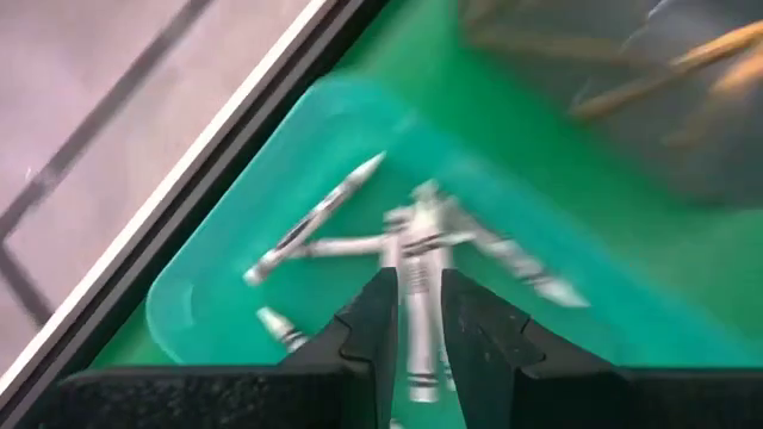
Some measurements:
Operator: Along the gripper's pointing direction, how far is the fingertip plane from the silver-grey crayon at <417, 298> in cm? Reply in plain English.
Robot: Around 6.1 cm to go.
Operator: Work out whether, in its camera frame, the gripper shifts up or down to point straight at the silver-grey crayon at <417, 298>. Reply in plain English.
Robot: Down from the camera's view.
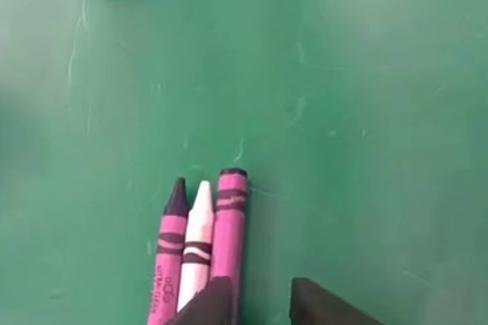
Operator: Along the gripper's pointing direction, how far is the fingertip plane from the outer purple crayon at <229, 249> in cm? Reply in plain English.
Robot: Around 1.6 cm to go.
